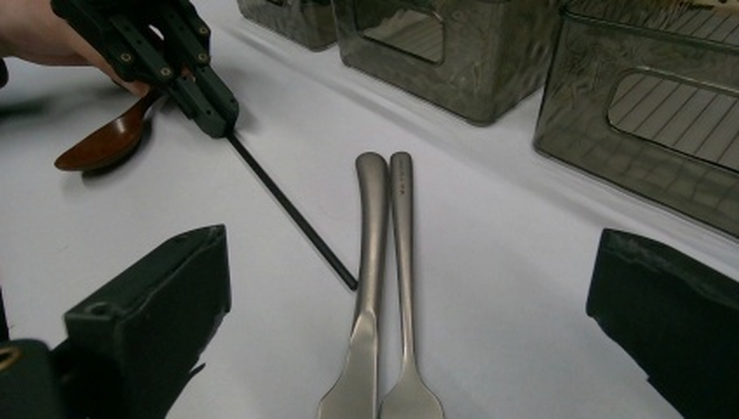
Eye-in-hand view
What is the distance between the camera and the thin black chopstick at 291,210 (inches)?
8.2 inches.
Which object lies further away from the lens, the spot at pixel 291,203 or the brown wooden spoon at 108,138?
The brown wooden spoon at 108,138.
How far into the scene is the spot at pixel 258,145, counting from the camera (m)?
0.254 metres.
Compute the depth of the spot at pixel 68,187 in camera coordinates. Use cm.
25.0 centimetres.
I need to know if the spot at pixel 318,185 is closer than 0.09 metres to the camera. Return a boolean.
False
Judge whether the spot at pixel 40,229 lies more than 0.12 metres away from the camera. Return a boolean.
True
